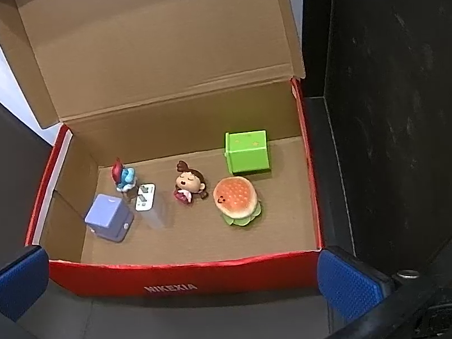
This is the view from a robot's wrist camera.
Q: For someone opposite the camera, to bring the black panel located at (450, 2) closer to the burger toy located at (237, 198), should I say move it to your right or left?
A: Right.
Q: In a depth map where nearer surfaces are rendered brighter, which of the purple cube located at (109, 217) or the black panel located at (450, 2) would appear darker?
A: The purple cube.
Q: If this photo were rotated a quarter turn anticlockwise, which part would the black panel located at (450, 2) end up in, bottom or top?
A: Top.
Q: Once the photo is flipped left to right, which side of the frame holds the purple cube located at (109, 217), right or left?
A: Right.
